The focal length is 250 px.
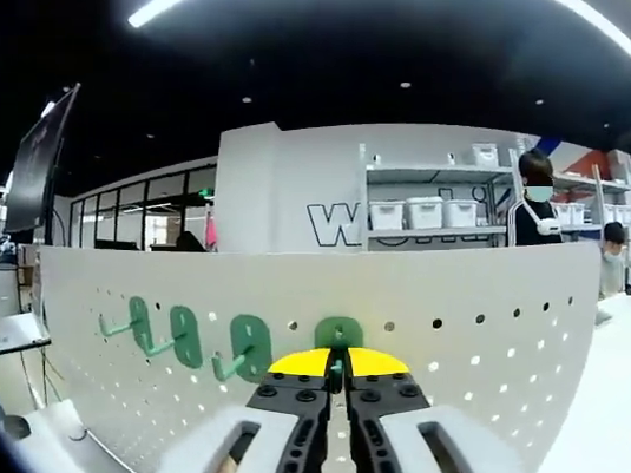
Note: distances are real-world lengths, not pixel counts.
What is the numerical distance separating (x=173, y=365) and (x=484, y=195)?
10.195ft

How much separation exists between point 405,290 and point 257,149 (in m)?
2.85

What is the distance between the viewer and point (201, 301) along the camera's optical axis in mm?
140

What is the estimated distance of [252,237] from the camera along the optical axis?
101.40 inches

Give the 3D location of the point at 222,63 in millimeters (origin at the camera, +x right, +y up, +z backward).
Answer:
(-901, 1591, -1787)

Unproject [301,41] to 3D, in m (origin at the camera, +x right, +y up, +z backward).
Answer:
(-0.153, 1.622, -1.619)

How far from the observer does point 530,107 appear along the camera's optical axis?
181.4 cm

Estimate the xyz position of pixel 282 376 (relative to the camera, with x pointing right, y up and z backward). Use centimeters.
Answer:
(-1.3, -5.2, -8.2)

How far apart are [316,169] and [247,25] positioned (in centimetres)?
172.6

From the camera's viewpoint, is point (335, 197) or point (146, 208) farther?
point (146, 208)

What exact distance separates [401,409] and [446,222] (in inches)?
84.92

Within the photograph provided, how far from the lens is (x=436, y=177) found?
2.21 m

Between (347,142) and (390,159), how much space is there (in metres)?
0.54

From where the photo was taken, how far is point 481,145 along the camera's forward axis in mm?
1899

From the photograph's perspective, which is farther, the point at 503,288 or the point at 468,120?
the point at 468,120

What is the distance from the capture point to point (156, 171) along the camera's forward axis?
3704 mm

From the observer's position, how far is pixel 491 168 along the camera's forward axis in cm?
188.2

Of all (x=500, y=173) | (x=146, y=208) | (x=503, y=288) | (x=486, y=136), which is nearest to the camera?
(x=503, y=288)

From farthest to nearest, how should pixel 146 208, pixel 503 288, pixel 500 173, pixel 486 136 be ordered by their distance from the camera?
pixel 146 208 → pixel 486 136 → pixel 500 173 → pixel 503 288

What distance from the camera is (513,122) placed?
2143 mm

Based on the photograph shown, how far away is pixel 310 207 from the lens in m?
2.71

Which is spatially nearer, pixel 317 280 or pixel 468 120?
pixel 317 280

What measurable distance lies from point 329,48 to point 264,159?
1386 mm
